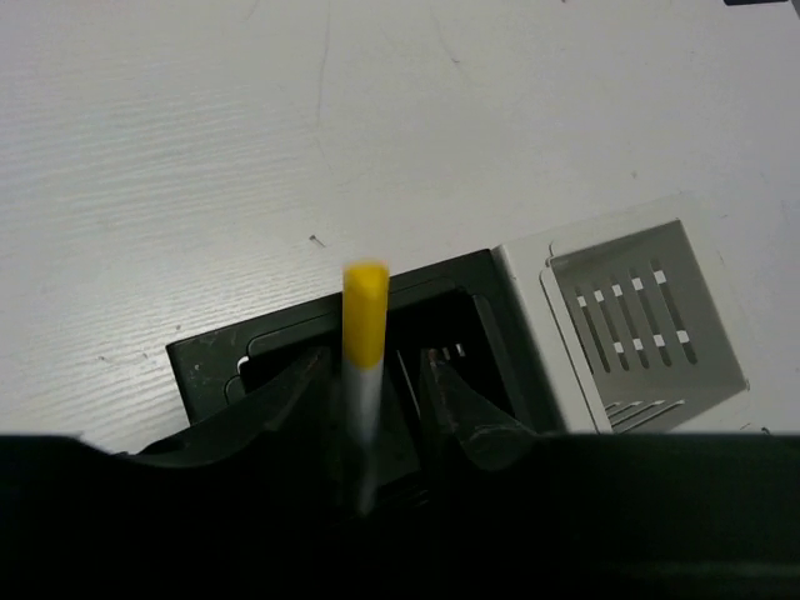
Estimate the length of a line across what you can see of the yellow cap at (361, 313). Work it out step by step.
True span ≈ 1.2 cm
Edge pixels: (343, 313), (386, 315)
Span in the image = √((386 - 343)² + (315 - 313)²) = 43 px
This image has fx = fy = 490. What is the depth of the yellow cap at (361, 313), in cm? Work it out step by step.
Depth = focal length · true span / span in the image = 490 · 1.2 / 43 = 13.7 cm
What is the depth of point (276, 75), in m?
0.302
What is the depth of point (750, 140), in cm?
44.4
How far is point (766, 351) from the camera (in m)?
0.393
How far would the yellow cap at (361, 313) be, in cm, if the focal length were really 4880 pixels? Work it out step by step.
Depth = focal length · true span / span in the image = 4880 · 1.2 / 43 = 136.2 cm
